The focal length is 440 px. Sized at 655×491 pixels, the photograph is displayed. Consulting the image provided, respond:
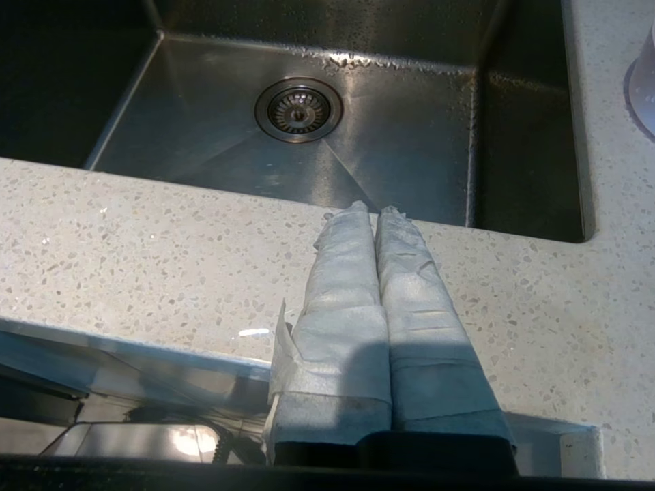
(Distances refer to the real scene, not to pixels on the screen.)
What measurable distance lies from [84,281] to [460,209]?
425 mm

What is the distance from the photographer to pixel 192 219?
0.818 feet

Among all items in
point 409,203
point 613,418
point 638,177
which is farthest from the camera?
point 409,203

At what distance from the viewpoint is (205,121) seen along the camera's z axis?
0.605 metres

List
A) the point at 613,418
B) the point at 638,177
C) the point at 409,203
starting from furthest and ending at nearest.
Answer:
the point at 409,203 → the point at 638,177 → the point at 613,418

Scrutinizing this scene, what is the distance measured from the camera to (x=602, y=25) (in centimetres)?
35.3

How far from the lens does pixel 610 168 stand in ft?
0.933

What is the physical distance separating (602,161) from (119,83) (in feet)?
1.938

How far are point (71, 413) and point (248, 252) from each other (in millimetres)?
913

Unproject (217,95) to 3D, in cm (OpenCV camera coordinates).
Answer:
(-15.7, -21.6, 62.7)

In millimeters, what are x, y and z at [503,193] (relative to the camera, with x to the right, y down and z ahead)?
(179, -53, 444)

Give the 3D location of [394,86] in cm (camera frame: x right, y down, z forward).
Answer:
(9.6, -22.9, 62.8)

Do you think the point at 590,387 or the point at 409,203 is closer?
the point at 590,387

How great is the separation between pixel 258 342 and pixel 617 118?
11.36 inches

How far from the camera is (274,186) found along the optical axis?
556 millimetres

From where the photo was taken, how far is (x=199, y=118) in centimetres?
60.8

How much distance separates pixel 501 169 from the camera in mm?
464

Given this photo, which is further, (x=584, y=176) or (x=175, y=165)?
(x=175, y=165)

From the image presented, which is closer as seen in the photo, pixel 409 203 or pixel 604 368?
pixel 604 368

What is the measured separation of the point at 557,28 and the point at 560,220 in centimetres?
18.6

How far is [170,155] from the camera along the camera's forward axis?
0.581 metres

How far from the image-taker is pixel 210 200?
0.254 meters

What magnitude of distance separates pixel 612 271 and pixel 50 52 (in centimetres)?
57.9
